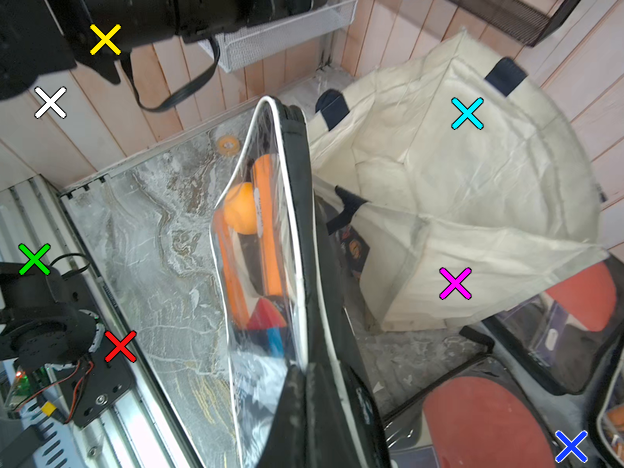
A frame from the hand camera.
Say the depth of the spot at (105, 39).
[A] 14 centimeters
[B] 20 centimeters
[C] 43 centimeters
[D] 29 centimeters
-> [A]
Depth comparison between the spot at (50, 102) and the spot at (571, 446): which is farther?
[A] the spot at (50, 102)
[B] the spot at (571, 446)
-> [A]
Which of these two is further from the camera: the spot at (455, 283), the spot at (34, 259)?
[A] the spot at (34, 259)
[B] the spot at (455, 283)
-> [A]
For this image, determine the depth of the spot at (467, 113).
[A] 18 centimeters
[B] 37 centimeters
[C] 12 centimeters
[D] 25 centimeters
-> [B]
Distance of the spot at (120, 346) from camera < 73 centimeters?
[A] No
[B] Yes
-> [B]
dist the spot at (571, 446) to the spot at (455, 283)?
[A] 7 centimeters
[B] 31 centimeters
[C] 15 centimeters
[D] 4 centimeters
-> [B]
